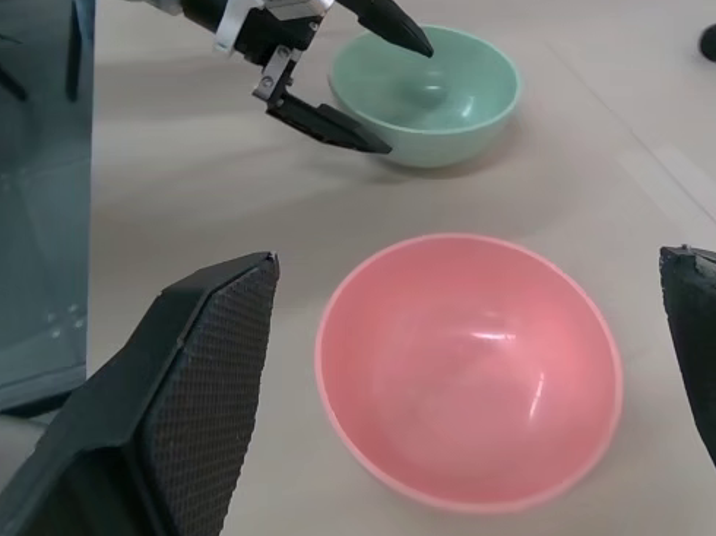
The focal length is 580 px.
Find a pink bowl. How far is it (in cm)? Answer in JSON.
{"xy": [469, 362], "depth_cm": 30.6}
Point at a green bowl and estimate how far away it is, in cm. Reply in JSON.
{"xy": [443, 107], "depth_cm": 44.1}
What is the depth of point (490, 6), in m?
0.564
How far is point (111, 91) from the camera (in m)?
0.422
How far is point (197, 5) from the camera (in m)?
0.313
